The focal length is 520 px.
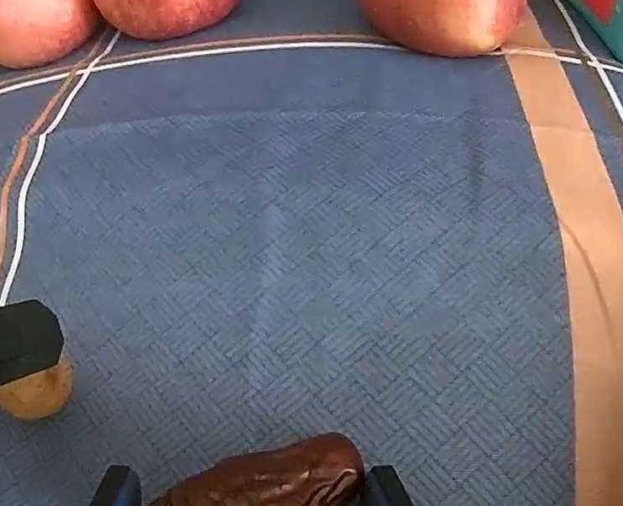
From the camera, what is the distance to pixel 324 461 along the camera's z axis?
0.11 metres

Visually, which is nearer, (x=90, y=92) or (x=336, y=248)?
(x=336, y=248)

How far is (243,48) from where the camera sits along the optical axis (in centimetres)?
22.1

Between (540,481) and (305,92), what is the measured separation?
157mm

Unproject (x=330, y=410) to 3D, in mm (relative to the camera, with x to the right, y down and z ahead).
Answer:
(5, 42, 133)

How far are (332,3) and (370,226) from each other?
143 millimetres

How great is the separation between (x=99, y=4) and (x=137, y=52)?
3.4cm

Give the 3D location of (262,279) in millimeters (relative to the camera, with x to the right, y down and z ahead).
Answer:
(-15, 8, 154)

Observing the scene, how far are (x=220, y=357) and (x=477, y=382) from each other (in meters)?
0.07

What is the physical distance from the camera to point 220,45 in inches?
8.85

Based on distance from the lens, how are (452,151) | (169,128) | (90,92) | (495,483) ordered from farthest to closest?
(90,92) > (169,128) > (452,151) > (495,483)

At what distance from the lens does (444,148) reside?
0.571 feet

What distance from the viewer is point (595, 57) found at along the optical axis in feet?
0.67

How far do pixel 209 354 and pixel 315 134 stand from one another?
0.287 ft

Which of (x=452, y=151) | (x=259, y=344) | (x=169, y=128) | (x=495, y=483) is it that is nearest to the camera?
(x=495, y=483)

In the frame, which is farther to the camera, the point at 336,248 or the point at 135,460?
the point at 336,248

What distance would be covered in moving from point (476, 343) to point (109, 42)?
0.759 ft

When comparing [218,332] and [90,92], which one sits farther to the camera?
[90,92]

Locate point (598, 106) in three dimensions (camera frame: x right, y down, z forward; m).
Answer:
(0.118, -0.064, 0.184)

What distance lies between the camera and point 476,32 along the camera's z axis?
18.7cm

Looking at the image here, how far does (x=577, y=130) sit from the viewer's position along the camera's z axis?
17.6 centimetres

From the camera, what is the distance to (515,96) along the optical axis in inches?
7.40

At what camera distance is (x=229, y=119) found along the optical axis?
19.2 cm
